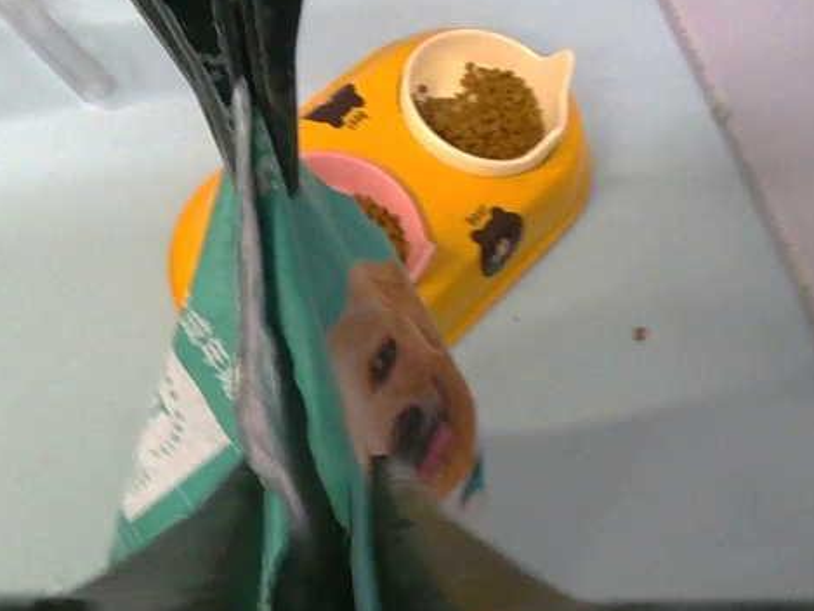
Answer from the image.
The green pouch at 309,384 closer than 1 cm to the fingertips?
No
